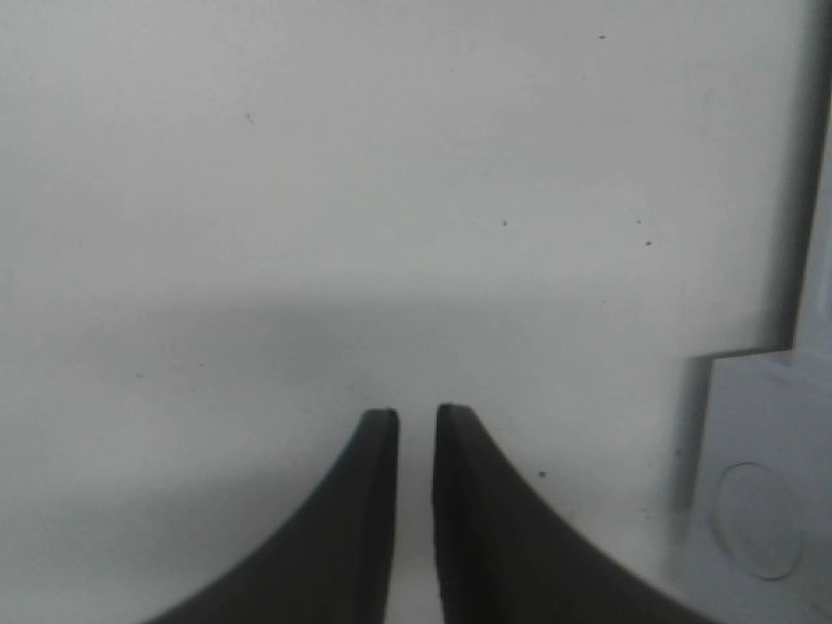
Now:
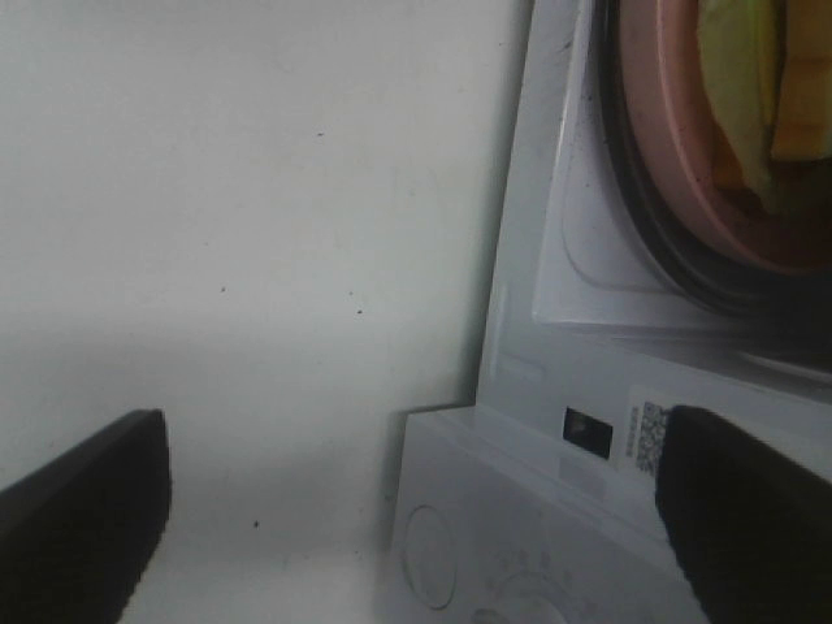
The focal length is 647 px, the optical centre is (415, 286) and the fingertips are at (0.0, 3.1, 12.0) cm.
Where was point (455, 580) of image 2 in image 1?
[801, 550]
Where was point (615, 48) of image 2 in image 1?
out of view
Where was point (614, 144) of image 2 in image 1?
out of view
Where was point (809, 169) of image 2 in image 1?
out of view
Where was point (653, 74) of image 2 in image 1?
out of view
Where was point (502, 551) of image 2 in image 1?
out of view
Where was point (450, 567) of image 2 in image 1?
[792, 534]
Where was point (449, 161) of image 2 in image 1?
[751, 55]
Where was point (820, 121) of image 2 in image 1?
out of view
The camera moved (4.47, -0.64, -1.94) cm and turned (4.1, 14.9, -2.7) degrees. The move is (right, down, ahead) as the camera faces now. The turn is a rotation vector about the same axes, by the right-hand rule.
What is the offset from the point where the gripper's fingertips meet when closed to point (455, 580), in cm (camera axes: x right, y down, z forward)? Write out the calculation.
Match in image 1: (801, 550)
Lens distortion: small
With the camera's turn undone = (801, 550) rotated by (-4.1, -14.9, 2.7) degrees = (595, 587)
Disparity in x = 595 - 455 = 140 px
Pixels from centre = 595 - 415 = 180 px
Depth = (focal length * move right - pixels from centre * move ahead) / disparity = (647 * 4.47 - 180 * (-1.94)) / 140 = (2892.09 - (-349.2)) / 140 = 3241.29 / 140 = 23.2 cm
Right of the camera = (x - centre x) * depth / focal length = (455 - 415) * 23.2 / 647 = 1.4 cm
Down from the camera = (y - centre y) * depth / focal length = (580 - 286) * 23.2 / 647 = 10.5 cm
Offset = (right, down, depth) - fingertips = (1.4, 10.5, 23.2) - (0.0, 3.1, 12.0) = (1.4, 7.4, 11.2) cm
Would the fingertips close on that exact spot? no
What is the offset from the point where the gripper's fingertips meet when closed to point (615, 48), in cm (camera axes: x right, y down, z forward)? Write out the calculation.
Match in image 1: out of view, so can't triangulate
Depth by eye ~ 26.1 cm
Right of the camera = (x - centre x) * depth / focal length = (615 - 415) * 26.1 / 647 = 8.1 cm
Down from the camera = (y - centre y) * depth / focal length = (48 - 286) * 26.1 / 647 = -9.6 cm
Offset = (right, down, depth) - fingertips = (8.1, -9.6, 26.1) - (0.0, 3.1, 12.0) = (8.1, -12.7, 14.1) cm
Would the fingertips close on that exact spot? no
